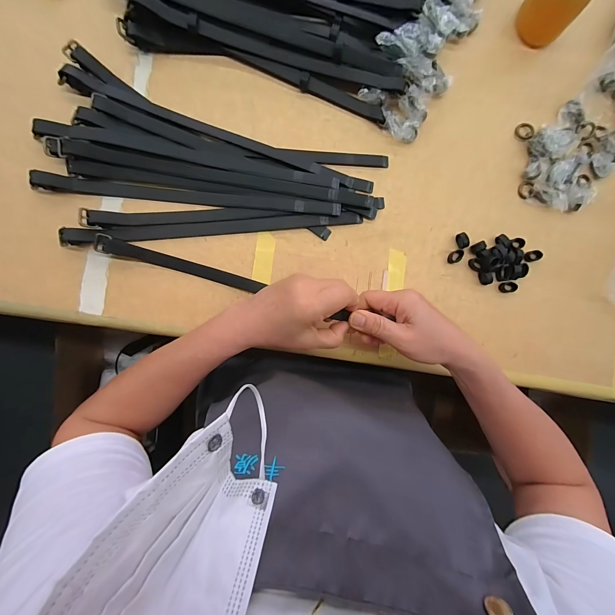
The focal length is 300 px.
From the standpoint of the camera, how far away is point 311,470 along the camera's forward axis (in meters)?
0.233

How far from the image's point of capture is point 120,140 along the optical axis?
357 mm

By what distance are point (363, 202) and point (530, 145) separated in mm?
254

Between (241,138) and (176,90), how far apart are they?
9.9 centimetres

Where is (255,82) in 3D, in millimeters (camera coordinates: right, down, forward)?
(-66, -287, 379)

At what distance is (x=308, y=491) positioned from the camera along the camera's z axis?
21.7 cm

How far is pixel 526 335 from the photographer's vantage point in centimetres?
41.3

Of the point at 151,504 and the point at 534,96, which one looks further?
the point at 534,96

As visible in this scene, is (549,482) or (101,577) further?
(549,482)

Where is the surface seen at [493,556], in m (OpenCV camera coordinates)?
(0.127, 0.170, 0.203)

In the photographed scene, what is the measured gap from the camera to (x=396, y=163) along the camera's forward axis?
399 mm

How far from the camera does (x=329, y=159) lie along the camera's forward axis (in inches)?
15.20

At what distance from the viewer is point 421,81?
0.373 m

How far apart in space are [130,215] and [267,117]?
21.2 cm

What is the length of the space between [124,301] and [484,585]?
16.38 inches

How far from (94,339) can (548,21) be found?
0.981 meters

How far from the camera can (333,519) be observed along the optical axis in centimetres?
20.1

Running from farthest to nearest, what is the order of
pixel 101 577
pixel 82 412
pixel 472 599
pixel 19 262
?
pixel 19 262 > pixel 82 412 > pixel 472 599 > pixel 101 577

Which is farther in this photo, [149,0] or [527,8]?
[527,8]

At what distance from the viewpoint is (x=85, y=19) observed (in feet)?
1.205

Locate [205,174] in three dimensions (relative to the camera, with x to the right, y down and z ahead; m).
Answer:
(-0.126, -0.165, 0.368)

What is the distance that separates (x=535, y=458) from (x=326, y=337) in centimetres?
26.4

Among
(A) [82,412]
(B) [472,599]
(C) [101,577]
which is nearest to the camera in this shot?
(C) [101,577]
